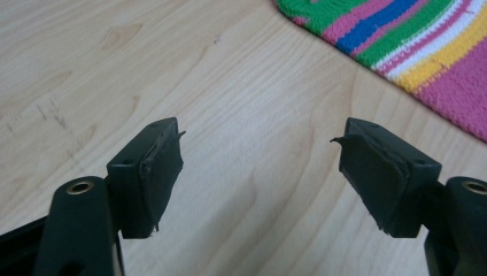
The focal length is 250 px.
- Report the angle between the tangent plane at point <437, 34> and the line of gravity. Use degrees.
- ~89°
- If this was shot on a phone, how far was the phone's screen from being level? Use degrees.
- ~28°
